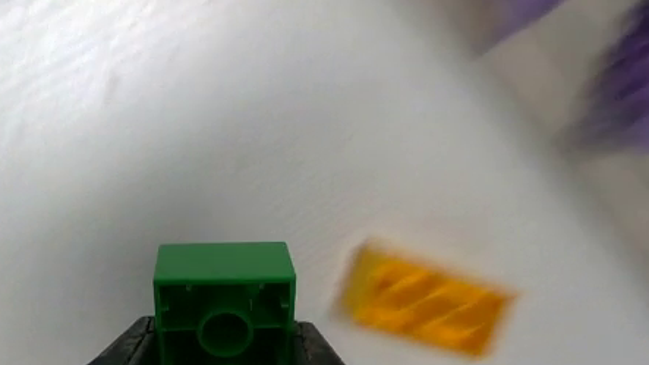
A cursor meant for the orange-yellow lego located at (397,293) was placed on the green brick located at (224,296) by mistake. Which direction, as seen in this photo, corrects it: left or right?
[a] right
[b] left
a
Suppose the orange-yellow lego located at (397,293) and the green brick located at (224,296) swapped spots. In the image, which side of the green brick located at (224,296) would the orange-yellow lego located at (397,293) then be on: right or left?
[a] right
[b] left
b
